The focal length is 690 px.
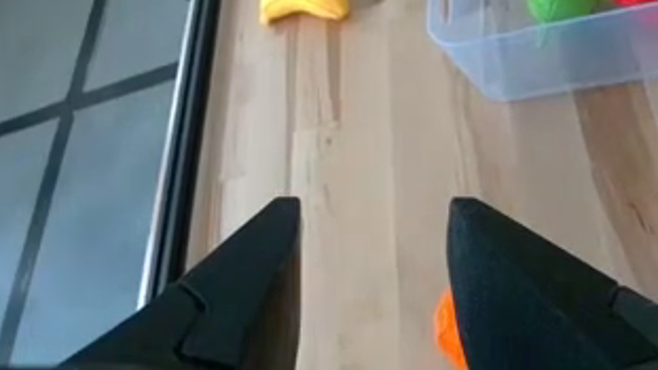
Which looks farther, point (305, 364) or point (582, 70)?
point (305, 364)

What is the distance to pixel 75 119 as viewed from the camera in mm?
2251

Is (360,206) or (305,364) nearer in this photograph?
(305,364)

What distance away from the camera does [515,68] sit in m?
0.445

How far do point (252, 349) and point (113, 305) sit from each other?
72.24 inches

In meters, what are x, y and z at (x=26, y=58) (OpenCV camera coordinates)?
(-1.166, -0.490, 2.586)

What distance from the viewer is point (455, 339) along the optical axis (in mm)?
414

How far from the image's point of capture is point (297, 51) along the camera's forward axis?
615 millimetres

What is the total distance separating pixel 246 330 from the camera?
6.7 centimetres

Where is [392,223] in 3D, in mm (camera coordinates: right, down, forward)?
(45, 26, 492)

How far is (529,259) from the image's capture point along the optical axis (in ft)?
0.277

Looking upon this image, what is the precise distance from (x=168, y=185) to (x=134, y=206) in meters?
1.388

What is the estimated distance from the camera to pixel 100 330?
1776 millimetres

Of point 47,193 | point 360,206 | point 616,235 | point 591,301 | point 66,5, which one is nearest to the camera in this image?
point 591,301

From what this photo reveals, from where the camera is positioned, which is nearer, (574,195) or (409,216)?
(574,195)

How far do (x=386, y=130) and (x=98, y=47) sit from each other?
2086mm

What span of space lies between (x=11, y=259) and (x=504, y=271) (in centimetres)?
222.9

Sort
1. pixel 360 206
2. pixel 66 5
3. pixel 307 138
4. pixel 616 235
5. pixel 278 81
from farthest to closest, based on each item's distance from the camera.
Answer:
pixel 66 5
pixel 278 81
pixel 307 138
pixel 360 206
pixel 616 235

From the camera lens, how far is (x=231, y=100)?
0.630m

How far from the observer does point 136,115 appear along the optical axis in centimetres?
210.8

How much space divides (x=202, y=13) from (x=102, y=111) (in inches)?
63.90

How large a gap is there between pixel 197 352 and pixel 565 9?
0.451m

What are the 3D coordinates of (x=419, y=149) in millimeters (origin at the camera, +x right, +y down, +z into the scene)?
(67, -28, 508)
